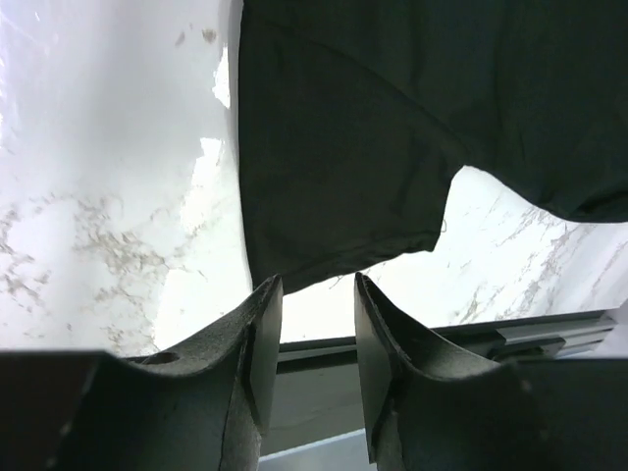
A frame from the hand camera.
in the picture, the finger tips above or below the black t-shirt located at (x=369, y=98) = below
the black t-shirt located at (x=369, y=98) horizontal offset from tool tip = 0.027 metres to the right
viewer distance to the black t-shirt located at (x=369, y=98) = 0.198 metres
